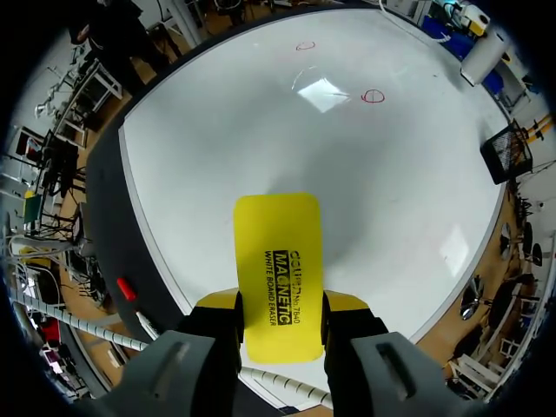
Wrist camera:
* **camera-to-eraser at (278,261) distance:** 0.090 metres.
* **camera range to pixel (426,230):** 0.154 metres.
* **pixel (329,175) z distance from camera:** 0.174 metres.
